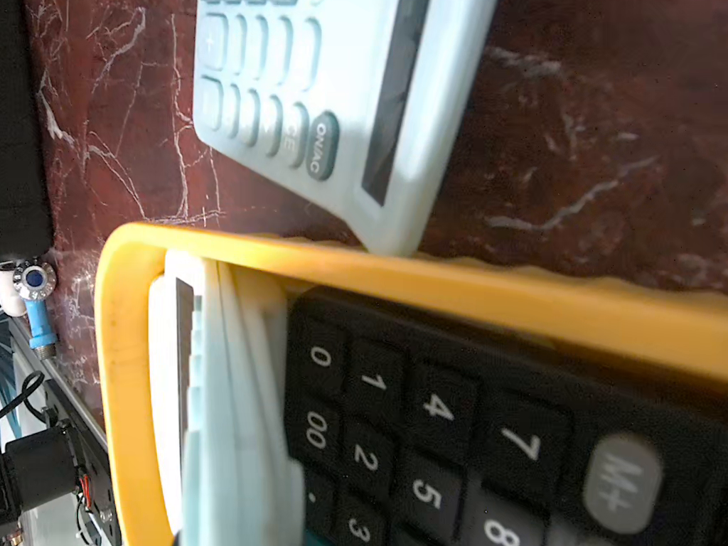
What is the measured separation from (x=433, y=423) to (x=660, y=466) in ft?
0.132

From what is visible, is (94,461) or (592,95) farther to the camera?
(94,461)

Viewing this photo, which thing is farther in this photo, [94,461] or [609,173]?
[94,461]

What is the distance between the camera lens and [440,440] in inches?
4.65

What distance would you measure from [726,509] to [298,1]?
0.143m

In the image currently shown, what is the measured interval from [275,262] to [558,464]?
0.220ft

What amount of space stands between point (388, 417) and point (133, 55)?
0.241m

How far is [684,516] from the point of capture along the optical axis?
3.79 inches

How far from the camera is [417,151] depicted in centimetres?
10.0

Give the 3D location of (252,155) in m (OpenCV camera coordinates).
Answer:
(-0.042, -0.040, 0.170)

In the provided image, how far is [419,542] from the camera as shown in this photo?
4.95 inches

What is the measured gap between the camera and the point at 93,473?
393mm

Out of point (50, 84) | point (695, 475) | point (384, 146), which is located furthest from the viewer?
point (50, 84)

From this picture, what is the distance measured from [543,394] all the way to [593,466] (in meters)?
0.014

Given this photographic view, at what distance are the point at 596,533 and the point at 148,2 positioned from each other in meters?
0.272

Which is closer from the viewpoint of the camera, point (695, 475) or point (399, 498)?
point (695, 475)

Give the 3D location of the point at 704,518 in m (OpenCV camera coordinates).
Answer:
(0.054, 0.038, 0.095)

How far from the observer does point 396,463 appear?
4.94 inches

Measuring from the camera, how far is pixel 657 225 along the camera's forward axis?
4.77 inches

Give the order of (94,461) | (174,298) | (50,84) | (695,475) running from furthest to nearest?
(94,461) > (50,84) > (174,298) > (695,475)

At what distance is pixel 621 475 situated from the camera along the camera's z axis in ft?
0.328

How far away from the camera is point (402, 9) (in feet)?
0.371

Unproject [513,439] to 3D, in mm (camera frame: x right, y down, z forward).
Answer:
(29, 32, 109)
